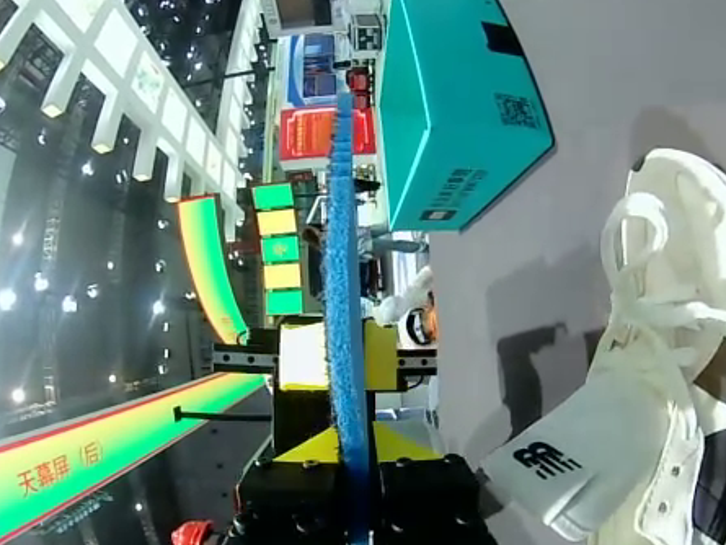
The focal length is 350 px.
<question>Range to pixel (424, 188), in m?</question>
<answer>0.442 m</answer>
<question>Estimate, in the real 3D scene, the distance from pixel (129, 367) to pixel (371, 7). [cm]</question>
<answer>772.5 cm</answer>
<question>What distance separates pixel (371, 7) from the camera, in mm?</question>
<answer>4517 mm</answer>
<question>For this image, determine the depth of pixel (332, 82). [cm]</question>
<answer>680.2 cm</answer>
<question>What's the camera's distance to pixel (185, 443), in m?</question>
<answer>6.297 m</answer>
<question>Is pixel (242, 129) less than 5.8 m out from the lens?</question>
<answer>no</answer>
